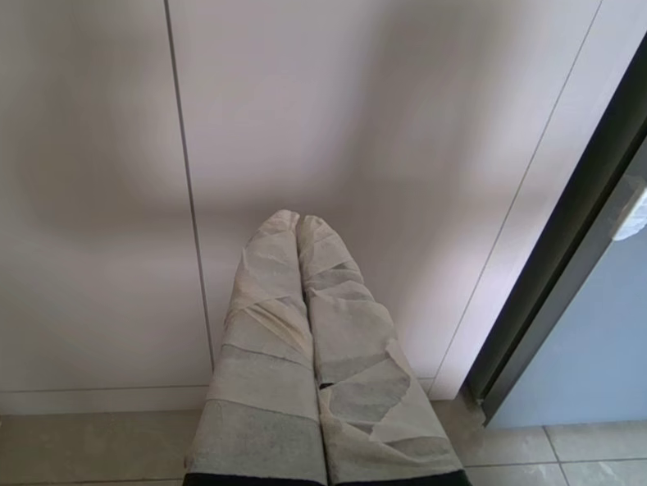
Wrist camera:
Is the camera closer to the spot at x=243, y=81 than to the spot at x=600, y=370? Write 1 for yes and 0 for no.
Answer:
1
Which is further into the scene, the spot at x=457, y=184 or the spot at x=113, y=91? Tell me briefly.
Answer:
The spot at x=457, y=184 is further.
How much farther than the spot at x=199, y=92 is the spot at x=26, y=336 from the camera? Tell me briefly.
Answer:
28.0 cm.
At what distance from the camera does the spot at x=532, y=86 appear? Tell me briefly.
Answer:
68.3 cm from the camera.
